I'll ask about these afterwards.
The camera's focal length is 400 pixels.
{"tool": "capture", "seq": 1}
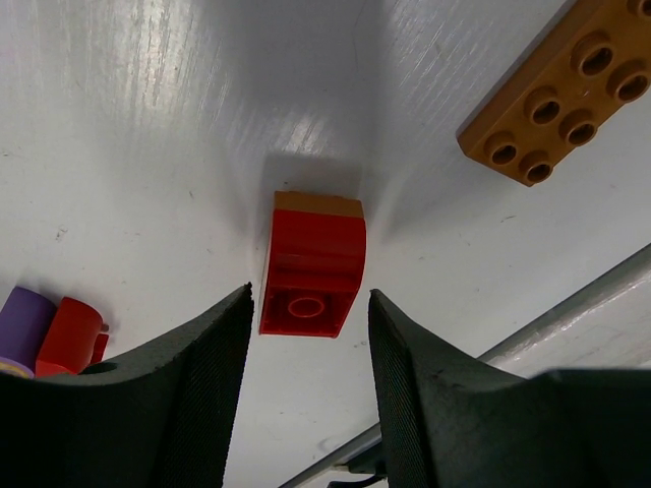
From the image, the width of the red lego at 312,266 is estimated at three centimetres.
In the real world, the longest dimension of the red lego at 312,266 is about six centimetres.
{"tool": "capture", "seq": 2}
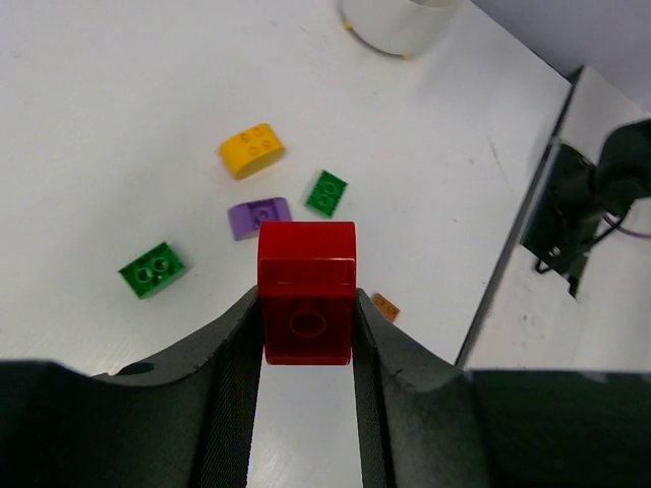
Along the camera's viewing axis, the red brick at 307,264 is twelve centimetres out.
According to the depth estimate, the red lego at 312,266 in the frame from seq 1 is thirteen centimetres from the camera.
